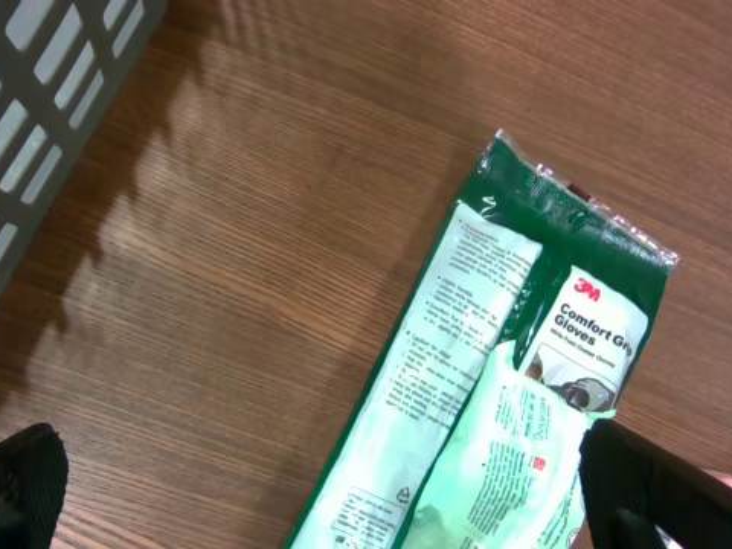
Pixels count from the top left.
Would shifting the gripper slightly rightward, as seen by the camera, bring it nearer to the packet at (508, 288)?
yes
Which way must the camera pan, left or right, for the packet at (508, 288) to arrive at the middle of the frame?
right
